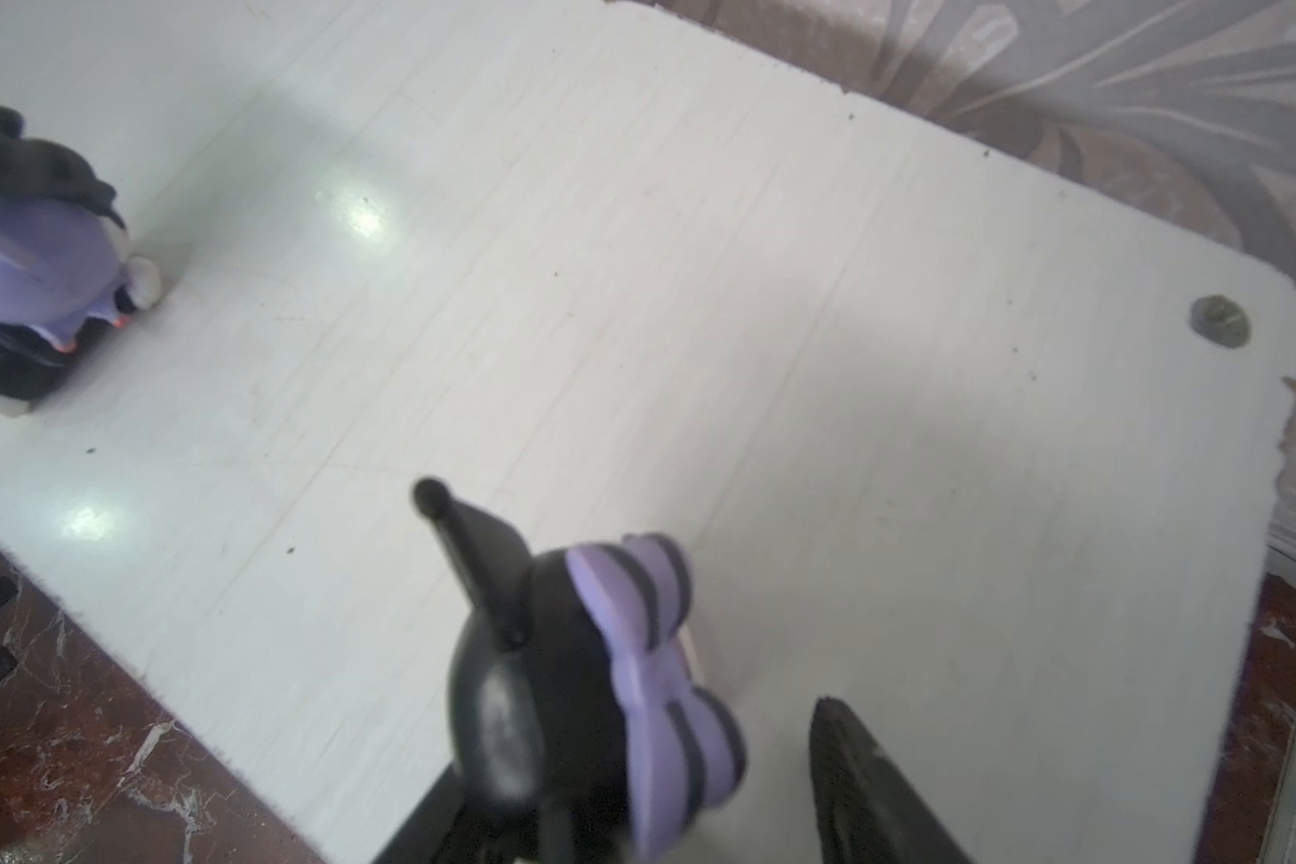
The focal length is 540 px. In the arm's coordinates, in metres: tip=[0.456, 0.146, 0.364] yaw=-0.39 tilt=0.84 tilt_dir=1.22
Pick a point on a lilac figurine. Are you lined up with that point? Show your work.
Lilac figurine: pixel (28, 265)
Spot straight below the gripper: (658, 717)
Error right in the image ≈ -0.122 m
Error up in the image ≈ 0.078 m
Image right, in the arm's axes = (cos(yaw), sin(yaw)) = (cos(-0.39), sin(-0.39)) = (0.925, -0.380)
Image up, in the arm's axes = (-sin(yaw), cos(yaw)) = (0.380, 0.925)
Move = error right · image right + error up · image up = -0.122 · (0.925, -0.380) + 0.078 · (0.380, 0.925) = (-0.083, 0.119) m
Goal = tip + move = (0.456, 0.146) + (-0.083, 0.119) = (0.373, 0.265) m
Length of the move = √((-0.083)² + 0.119²) = 0.145 m
Lined up (within 0.02 m)? 0.145 ≥ 0.02, so no
